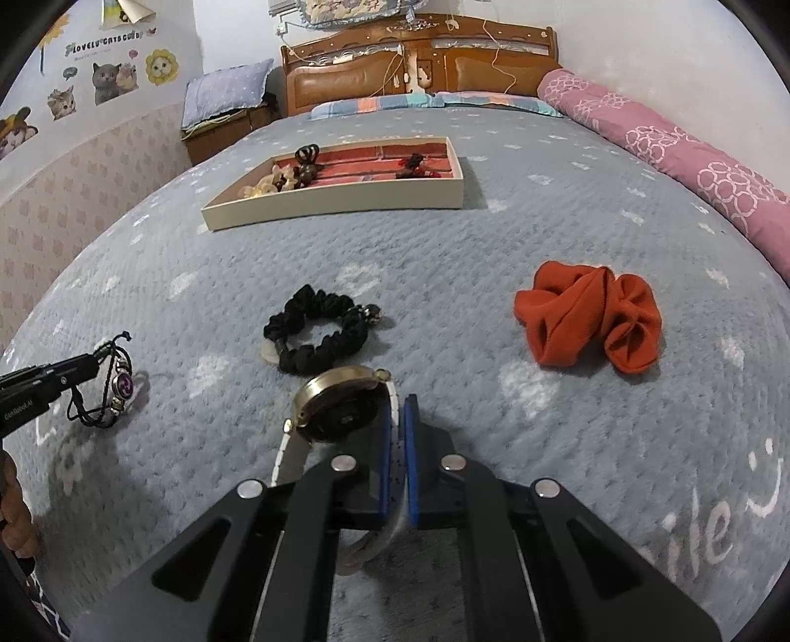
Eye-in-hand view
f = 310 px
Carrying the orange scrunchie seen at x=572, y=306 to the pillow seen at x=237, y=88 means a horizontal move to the left in the frame.
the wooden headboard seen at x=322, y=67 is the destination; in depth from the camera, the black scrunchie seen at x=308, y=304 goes farther
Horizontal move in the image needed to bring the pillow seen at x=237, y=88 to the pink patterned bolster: right.
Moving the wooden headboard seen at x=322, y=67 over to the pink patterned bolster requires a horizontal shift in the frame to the right.
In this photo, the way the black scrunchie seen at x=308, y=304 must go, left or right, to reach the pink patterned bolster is right.
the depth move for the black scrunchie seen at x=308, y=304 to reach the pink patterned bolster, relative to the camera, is farther
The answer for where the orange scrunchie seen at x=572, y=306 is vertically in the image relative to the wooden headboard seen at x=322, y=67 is down.
